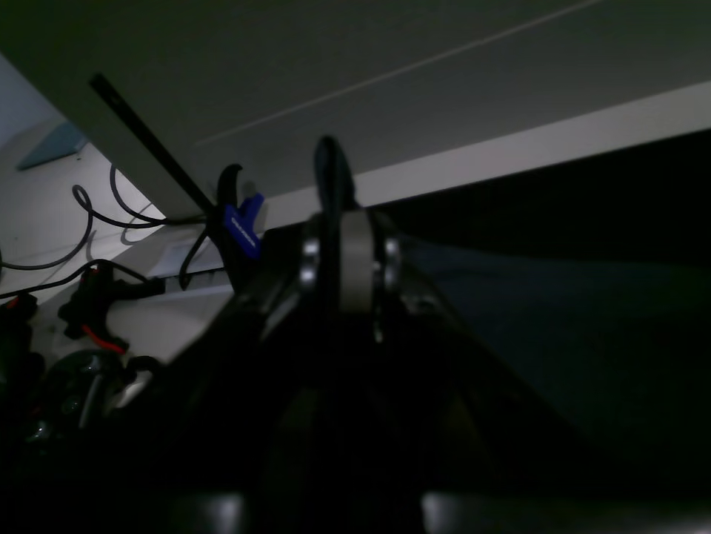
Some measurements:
measured depth of the blue clamp	15 inches.
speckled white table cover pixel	Not in the image.
closer one (the point at (294,158), the point at (289,30))	The point at (289,30).
sensor-to-point at (609,105) distance	14 inches.
